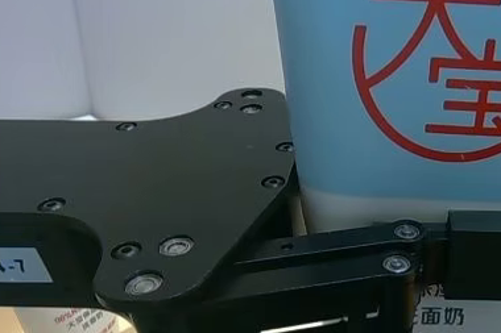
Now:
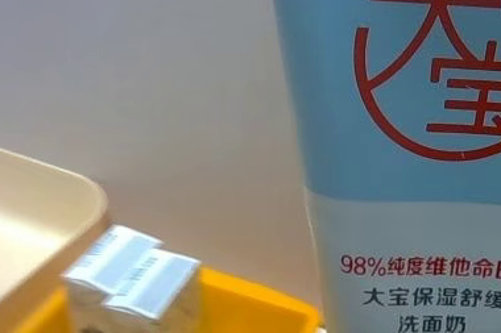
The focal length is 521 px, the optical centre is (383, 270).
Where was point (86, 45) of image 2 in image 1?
hidden
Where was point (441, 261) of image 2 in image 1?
moved
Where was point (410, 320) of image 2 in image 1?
moved
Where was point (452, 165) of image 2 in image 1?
moved
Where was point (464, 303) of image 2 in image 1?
moved
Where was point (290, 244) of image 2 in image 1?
out of view
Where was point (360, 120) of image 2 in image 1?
moved
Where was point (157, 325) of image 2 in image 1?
out of view
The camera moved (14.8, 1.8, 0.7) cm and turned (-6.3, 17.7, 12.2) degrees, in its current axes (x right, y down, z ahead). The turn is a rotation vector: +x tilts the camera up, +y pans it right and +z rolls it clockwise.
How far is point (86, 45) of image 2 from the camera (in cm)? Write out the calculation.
Same point in image 1: hidden, so can't triangulate
Estimated depth ~ 37.1 cm
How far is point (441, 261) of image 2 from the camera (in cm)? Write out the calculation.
Same point in image 1: it moved, so can't triangulate
Estimated depth ~ 10.8 cm
